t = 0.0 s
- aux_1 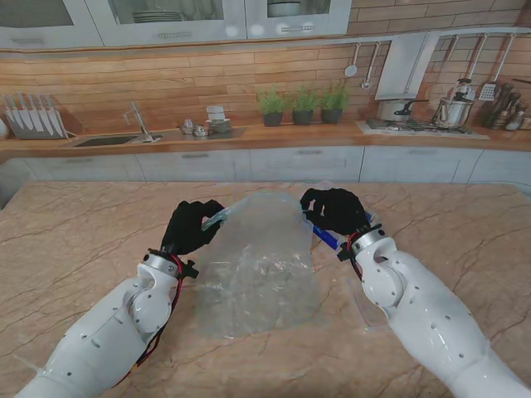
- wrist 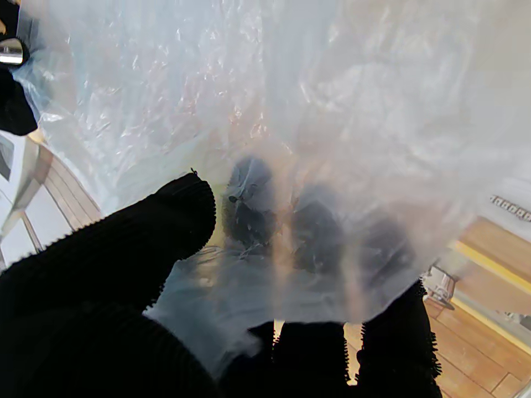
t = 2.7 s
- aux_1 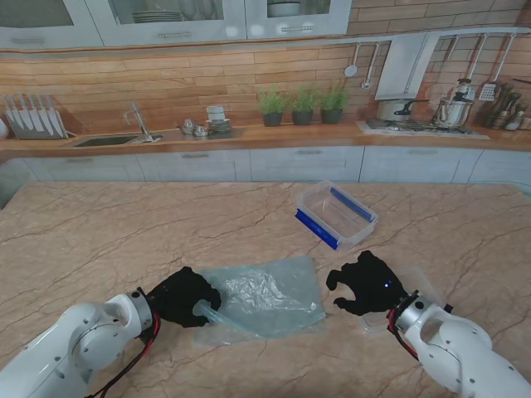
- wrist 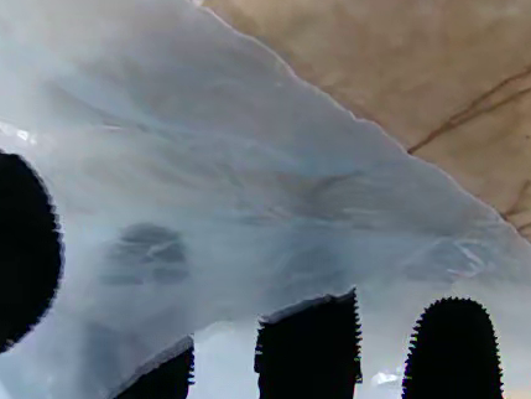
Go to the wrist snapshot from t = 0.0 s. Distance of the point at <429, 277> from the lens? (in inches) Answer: 13.6
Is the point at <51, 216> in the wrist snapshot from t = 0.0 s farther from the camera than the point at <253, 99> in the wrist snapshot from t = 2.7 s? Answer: Yes
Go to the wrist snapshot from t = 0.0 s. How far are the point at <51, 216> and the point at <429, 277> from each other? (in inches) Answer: 30.1
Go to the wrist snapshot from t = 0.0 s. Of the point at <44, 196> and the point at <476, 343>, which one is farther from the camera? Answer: point at <44, 196>
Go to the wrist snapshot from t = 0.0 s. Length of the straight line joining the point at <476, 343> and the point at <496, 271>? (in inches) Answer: 3.0
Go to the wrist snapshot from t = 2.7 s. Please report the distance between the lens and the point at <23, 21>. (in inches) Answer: 4.4
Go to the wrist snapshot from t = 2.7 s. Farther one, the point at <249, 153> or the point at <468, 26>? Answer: point at <249, 153>
